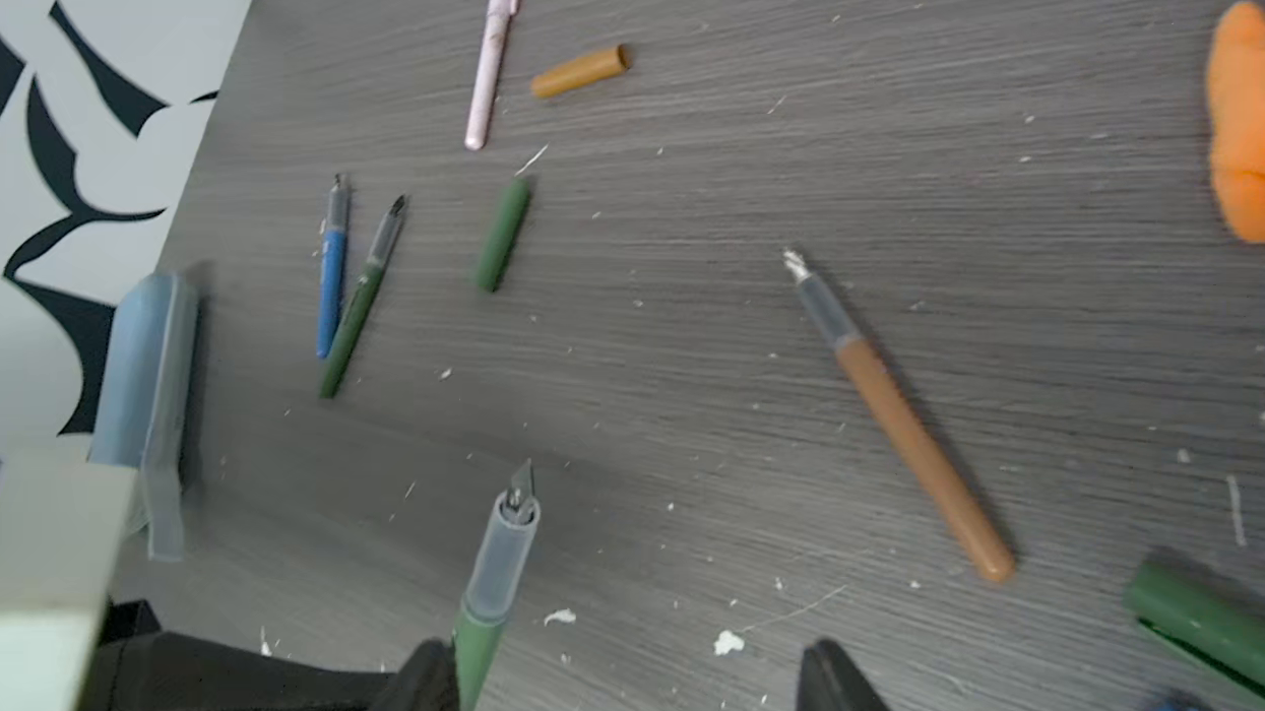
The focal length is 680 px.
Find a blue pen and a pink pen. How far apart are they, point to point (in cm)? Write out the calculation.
Blue pen: pixel (332, 269), depth ~ 43.6 cm
Pink pen: pixel (497, 35), depth ~ 41.3 cm
Difference across the image ~ 17.1 cm
Depth difference = 43.6 - 41.3 = 2.3 cm
Total distance = sqrt(difference across the image**2 + depth difference**2) = sqrt(17.1**2 + 2.3**2) = 17.3 cm
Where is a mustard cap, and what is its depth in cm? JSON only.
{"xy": [580, 70], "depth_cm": 36.0}
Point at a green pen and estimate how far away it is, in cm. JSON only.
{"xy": [497, 587], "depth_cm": 15.3}
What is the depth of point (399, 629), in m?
0.327
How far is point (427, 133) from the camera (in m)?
0.436
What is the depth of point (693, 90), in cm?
32.7
